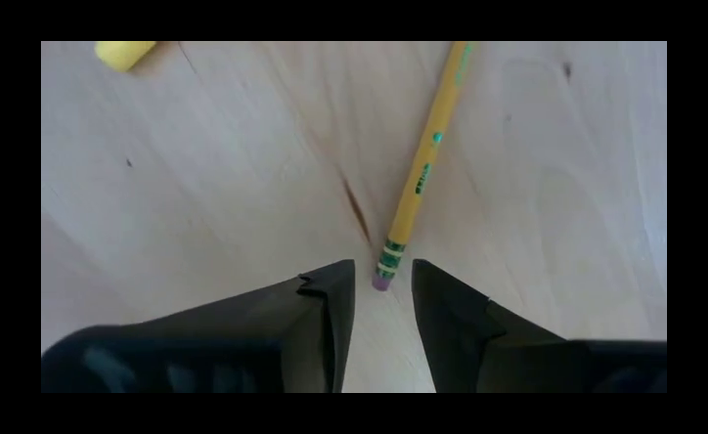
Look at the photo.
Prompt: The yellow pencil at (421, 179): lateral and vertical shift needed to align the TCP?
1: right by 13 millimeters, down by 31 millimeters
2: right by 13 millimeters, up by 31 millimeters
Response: 2

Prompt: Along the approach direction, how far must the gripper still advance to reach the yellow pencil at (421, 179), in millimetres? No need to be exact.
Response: 14 millimeters

